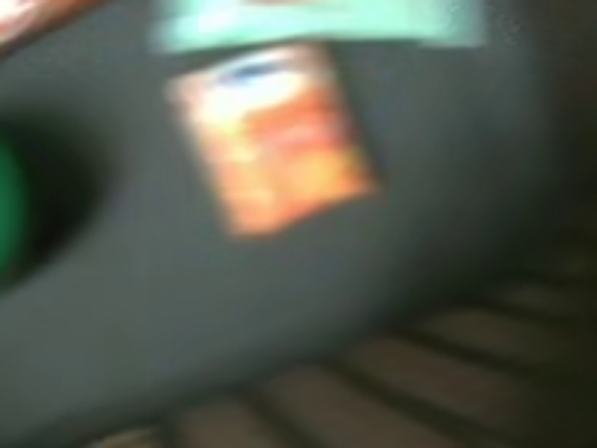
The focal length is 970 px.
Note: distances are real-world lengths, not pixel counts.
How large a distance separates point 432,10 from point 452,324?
14.9 centimetres

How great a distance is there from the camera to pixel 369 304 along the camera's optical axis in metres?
0.43

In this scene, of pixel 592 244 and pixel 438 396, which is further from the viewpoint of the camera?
pixel 592 244

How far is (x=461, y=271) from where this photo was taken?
0.44 m

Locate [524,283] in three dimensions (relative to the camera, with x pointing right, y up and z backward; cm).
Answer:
(10.3, -2.7, -43.1)

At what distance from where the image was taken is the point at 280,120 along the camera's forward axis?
434mm

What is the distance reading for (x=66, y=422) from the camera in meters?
0.41

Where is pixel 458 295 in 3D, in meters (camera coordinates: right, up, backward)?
(0.074, -0.032, -0.434)

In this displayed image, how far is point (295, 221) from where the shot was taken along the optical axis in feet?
1.43

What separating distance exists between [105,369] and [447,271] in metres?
0.16

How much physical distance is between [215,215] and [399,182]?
86 millimetres

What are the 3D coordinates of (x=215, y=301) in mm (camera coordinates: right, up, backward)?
(-35, -34, -426)

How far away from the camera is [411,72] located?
0.45 meters

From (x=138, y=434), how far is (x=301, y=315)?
3.39 inches

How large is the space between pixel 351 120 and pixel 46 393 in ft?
0.58

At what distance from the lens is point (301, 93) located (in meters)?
0.43

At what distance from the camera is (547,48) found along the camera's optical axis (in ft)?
1.40

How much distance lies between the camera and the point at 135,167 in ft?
1.40

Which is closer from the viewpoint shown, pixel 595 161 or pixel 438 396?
pixel 438 396

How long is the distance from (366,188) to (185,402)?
12.4cm
